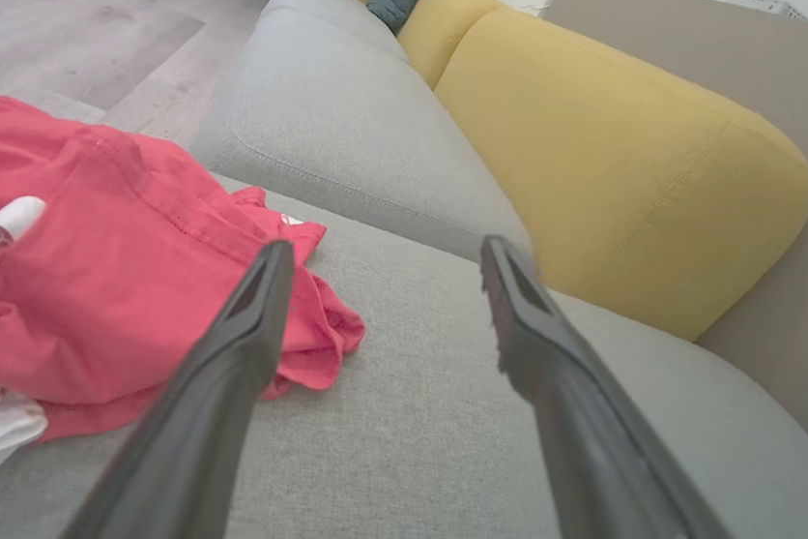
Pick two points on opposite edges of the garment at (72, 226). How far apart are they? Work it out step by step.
True span ~ 12.3 cm
Opposite edges: (23, 396), (102, 126)
Apparent span = sqrt((102 - 23)**2 + (396 - 126)**2) = 281 px
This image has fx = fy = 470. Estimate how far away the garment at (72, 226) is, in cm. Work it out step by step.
Distance = focal length * true span / apparent span = 470 * 12.3 / 281 = 20.6 cm
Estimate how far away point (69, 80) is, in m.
1.192
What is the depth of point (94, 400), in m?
0.203
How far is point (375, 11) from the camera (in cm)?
234.0
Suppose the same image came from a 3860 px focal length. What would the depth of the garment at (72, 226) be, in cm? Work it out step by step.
Distance = focal length * true span / apparent span = 3860 * 12.3 / 281 = 169.0 cm
